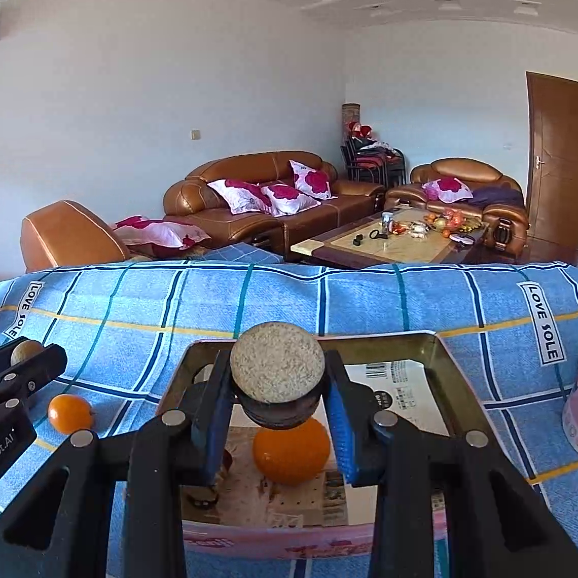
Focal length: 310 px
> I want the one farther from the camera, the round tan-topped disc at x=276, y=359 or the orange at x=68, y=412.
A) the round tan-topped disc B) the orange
B
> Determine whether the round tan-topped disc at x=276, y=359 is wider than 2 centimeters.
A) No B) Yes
B
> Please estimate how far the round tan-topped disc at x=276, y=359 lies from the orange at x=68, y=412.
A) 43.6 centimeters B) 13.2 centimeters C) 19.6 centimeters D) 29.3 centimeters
C
